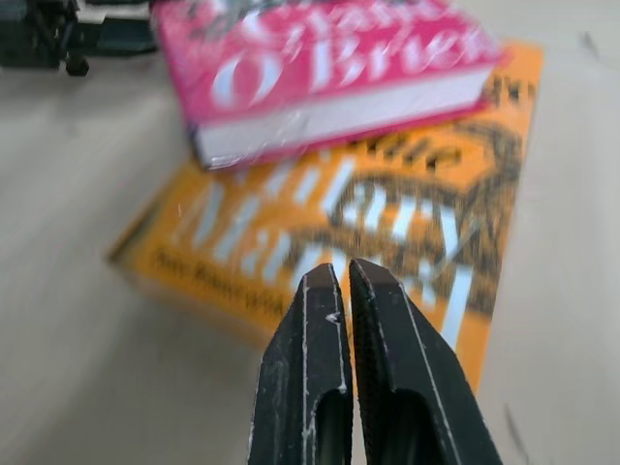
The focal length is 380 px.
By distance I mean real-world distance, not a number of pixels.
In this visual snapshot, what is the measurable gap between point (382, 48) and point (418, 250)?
0.10 m

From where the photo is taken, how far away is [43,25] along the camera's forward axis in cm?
22.2

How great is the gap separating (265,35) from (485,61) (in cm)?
11.2

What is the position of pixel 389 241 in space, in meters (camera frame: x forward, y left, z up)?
(0.158, -0.035, -0.004)

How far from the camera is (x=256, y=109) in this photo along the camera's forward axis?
0.544 ft

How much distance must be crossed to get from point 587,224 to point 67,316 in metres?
0.24

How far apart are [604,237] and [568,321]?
52 mm

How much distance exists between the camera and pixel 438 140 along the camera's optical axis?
198 mm

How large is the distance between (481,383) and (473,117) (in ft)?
0.46

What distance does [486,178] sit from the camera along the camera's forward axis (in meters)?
0.18

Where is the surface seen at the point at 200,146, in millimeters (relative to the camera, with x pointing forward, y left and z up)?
(167, 46, 38)

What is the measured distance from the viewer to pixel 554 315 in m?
0.15

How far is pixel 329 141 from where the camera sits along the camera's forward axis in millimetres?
191

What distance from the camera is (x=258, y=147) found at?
178 mm

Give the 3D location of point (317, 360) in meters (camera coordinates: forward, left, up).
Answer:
(0.062, -0.002, -0.021)

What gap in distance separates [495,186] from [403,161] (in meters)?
0.04

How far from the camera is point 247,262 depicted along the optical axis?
0.15 m

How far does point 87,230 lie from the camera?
18.7 cm
